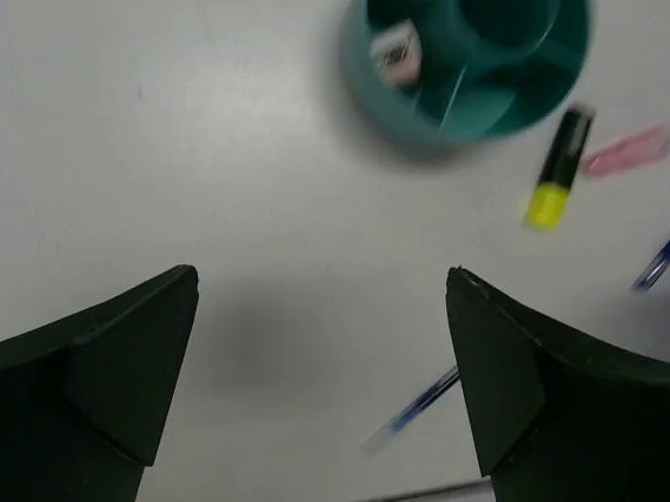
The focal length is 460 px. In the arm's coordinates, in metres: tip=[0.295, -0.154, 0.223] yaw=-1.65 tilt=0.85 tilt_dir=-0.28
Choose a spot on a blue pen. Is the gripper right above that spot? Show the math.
Blue pen: pixel (655, 269)
Spot straight below the gripper: (270, 232)
Offset right in the picture ≈ 0.346 m
Offset up in the picture ≈ -0.039 m
Picture right, in the arm's axes = (cos(yaw), sin(yaw)) = (cos(-1.65), sin(-1.65)) = (-0.079, -0.997)
Picture up, in the arm's axes = (-sin(yaw), cos(yaw)) = (0.997, -0.079)
Move = offset right × picture right + offset up × picture up = 0.346 × (-0.079, -0.997) + (-0.039) × (0.997, -0.079) = (-0.066, -0.342) m
Goal = tip + move = (0.295, -0.154) + (-0.066, -0.342) = (0.229, -0.496) m
Distance to move = √((-0.066)² + (-0.342)²) = 0.348 m
Lined up (within 0.02 m)? 0.348 ≥ 0.02, so no
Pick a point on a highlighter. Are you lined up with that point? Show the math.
Highlighter: pixel (563, 160)
Spot straight below the gripper: (270, 232)
Offset right in the picture ≈ 0.236 m
Offset up in the picture ≈ 0.057 m
Picture right, in the arm's axes = (cos(yaw), sin(yaw)) = (cos(-1.65), sin(-1.65)) = (-0.079, -0.997)
Picture up, in the arm's axes = (-sin(yaw), cos(yaw)) = (0.997, -0.079)
Move = offset right × picture right + offset up × picture up = 0.236 × (-0.079, -0.997) + 0.057 × (0.997, -0.079) = (0.038, -0.240) m
Goal = tip + move = (0.295, -0.154) + (0.038, -0.240) = (0.333, -0.394) m
Distance to move = √(0.038² + (-0.240)²) = 0.243 m
Lined up (within 0.02 m)? 0.243 ≥ 0.02, so no
